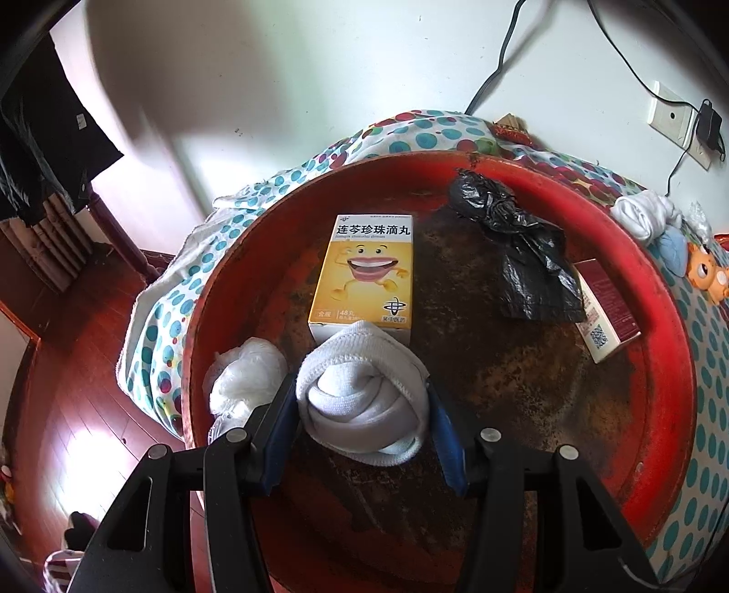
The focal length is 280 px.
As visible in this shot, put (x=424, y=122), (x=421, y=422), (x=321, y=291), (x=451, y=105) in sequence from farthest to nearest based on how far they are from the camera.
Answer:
(x=451, y=105), (x=424, y=122), (x=321, y=291), (x=421, y=422)

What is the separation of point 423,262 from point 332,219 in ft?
0.28

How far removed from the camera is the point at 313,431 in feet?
0.33

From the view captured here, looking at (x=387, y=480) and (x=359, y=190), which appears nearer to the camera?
(x=387, y=480)

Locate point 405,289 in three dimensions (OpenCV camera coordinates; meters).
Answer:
(0.021, -0.010, 0.142)

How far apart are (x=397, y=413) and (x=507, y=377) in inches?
3.21

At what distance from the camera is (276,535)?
0.09 m

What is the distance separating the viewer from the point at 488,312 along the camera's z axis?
0.16 m

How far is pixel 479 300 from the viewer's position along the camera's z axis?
0.17 meters

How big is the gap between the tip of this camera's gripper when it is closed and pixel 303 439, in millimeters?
44

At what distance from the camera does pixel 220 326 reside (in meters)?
0.15

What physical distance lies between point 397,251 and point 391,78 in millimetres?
351

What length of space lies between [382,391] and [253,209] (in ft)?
1.65

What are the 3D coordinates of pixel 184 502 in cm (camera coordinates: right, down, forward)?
(-5.2, 5.6, 5.4)

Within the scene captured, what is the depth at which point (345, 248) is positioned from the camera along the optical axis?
161 mm

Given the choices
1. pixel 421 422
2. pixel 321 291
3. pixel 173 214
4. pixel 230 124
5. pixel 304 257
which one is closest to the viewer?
pixel 421 422

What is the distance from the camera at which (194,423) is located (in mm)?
102

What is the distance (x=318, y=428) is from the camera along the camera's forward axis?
0.10 meters

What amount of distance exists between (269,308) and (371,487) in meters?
0.13

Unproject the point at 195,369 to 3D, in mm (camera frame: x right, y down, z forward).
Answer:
(-83, 30, 119)

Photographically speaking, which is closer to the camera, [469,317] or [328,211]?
[469,317]

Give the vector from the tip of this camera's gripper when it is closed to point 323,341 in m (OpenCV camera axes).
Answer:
(-0.021, -0.018, 0.016)

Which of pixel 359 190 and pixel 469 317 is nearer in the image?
pixel 469 317

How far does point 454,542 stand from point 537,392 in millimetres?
93

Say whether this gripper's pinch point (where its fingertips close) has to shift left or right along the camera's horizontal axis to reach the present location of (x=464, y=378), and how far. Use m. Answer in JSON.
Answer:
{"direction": "right", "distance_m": 0.055}

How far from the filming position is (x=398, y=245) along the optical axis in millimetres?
159

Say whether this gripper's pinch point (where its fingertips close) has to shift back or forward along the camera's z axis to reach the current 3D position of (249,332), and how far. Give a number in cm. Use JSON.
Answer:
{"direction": "forward", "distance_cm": 3.8}
